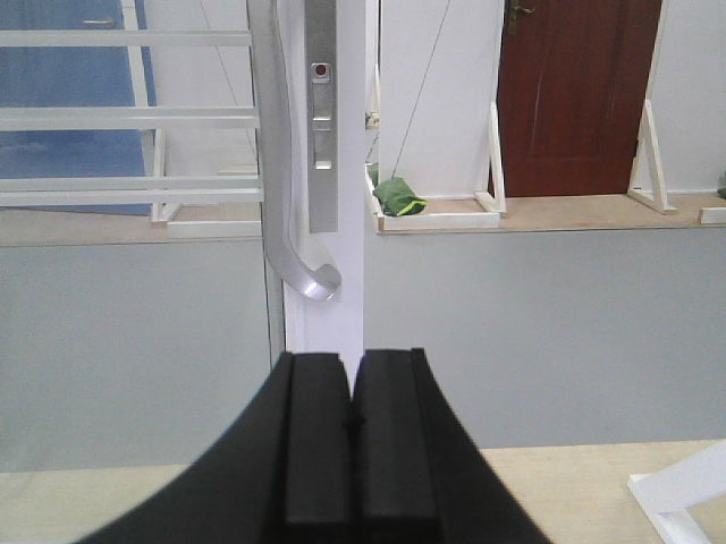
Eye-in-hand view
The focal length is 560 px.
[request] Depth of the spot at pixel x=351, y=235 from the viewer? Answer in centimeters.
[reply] 53 cm
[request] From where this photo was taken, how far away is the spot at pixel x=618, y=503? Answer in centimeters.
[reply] 122 cm
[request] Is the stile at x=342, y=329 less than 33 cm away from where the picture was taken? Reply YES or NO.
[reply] NO
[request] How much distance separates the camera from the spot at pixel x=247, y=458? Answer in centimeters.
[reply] 8 cm
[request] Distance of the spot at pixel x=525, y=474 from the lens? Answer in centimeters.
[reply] 130 cm
